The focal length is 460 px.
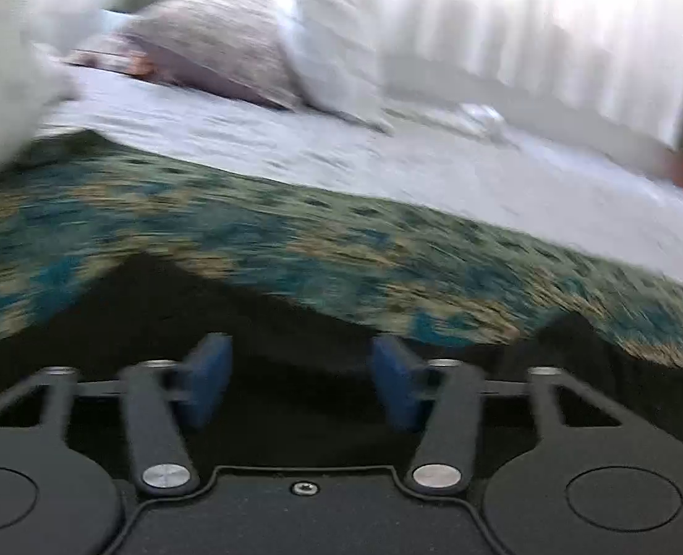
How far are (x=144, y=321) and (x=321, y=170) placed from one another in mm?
406

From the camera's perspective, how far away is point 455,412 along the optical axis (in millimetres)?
82

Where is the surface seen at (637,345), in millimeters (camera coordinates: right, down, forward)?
(280, 71, 368)

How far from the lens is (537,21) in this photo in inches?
51.71

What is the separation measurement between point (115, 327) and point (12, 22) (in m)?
0.373

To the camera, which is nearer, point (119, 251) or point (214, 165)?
point (119, 251)

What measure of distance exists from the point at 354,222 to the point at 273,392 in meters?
0.272

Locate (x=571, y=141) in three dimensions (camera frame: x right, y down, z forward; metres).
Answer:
(0.858, -0.477, 1.498)

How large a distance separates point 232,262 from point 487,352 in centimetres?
19.1

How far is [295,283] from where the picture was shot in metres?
0.334

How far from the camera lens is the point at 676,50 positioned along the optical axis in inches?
50.43

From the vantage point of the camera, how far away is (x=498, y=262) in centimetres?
45.1

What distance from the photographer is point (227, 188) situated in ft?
1.500

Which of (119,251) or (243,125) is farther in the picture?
(243,125)

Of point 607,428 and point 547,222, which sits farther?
point 547,222

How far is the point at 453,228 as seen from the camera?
19.63 inches

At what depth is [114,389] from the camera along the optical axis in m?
0.086
